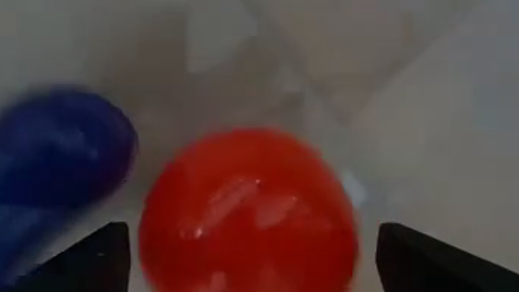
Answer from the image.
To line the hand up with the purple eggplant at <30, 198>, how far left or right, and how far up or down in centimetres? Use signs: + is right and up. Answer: [-5.2, +1.1]
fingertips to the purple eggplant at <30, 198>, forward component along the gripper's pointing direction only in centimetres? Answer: 0.6
